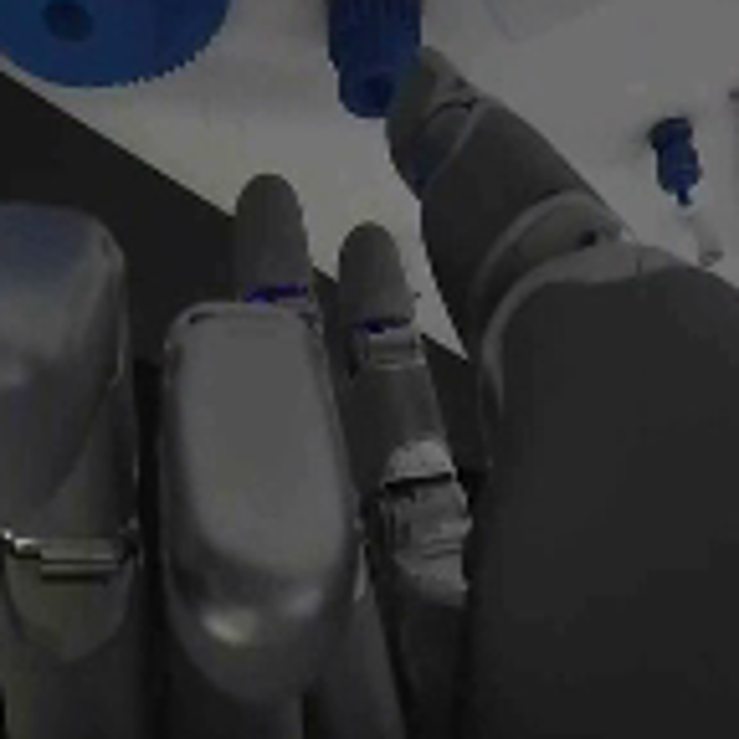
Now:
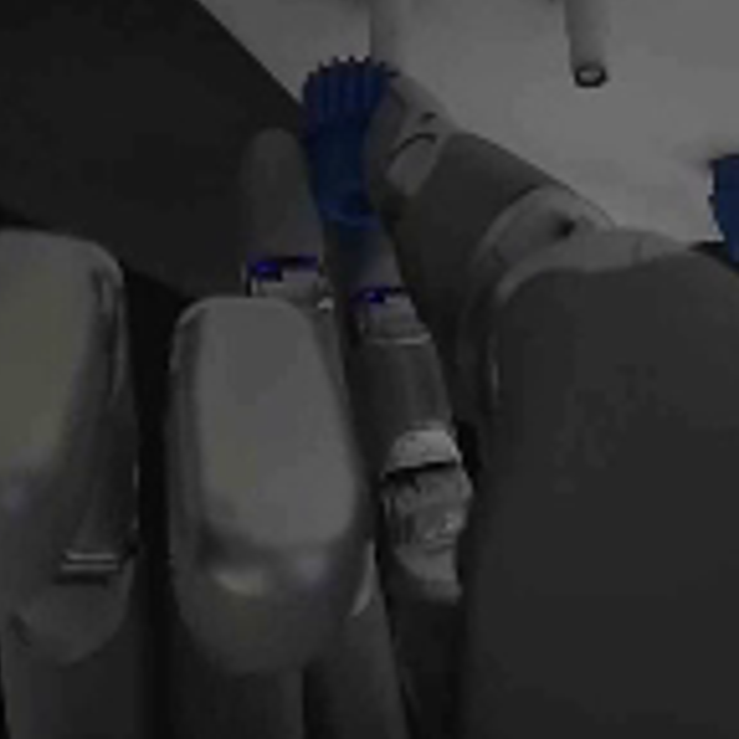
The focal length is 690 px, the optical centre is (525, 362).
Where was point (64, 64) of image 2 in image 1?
[214, 292]
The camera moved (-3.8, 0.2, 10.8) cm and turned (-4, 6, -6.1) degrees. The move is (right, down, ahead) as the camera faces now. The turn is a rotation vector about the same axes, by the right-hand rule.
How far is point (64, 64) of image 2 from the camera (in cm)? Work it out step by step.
Match in image 1: (214, 292)
Lens distortion: too large to triangulate
Depth by eye ≈ 13.8 cm
